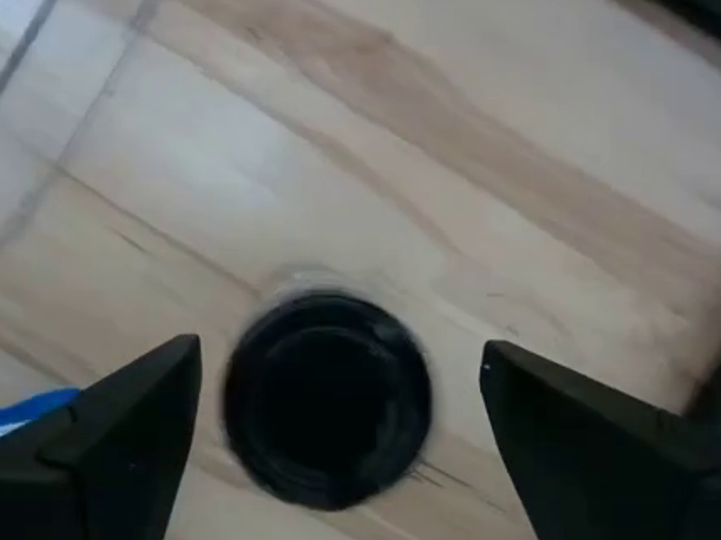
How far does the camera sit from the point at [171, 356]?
4 in.

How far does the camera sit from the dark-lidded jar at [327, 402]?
4 in.

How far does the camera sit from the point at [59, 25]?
8 in.

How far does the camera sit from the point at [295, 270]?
8 in.

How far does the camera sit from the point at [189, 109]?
8 in.

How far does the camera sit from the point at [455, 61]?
9 in.

